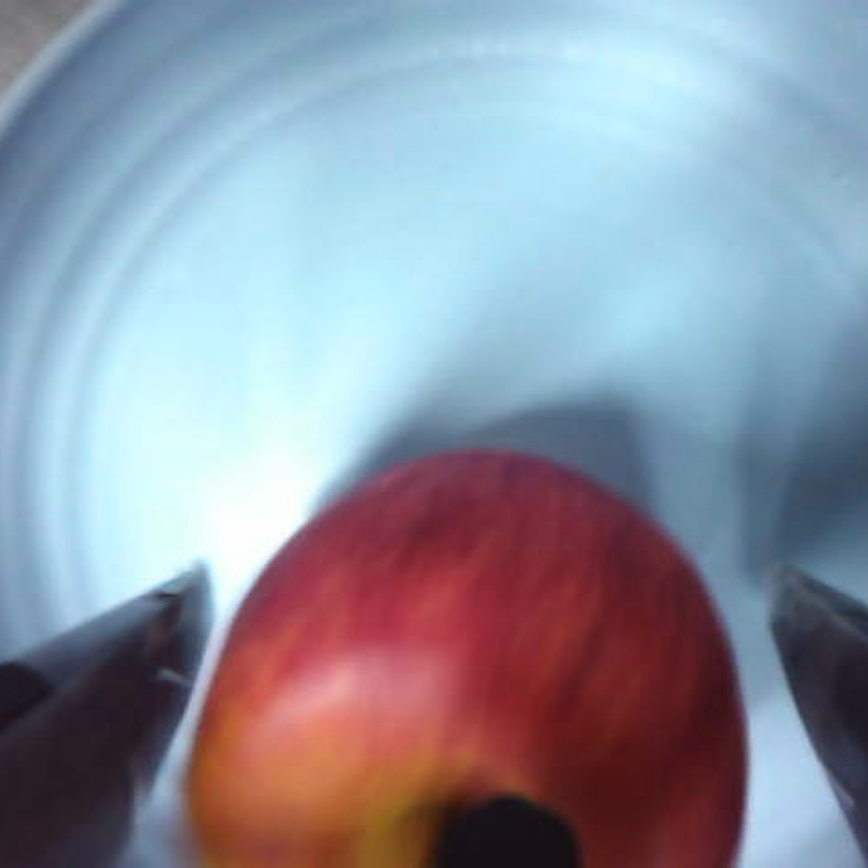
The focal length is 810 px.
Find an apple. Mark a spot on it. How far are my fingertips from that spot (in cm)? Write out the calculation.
Where the fingertips would meet: pixel (494, 588), depth ≈ 13.4 cm
Apple: pixel (478, 632), depth ≈ 8.1 cm
Ahead = object depth - fingertip depth = 8.1 - 13.4 = -5.3 cm
Right of the fingertips ≈ -0.2 cm
Down from the fingertips ≈ -0.6 cm
Distance = √(ahead² + right² + down²) = √((-5.3)² + (-0.2)² + (-0.6)²) = 5.3 cm
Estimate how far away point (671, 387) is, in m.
0.139
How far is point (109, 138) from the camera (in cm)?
13.2
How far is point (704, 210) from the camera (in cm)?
13.3
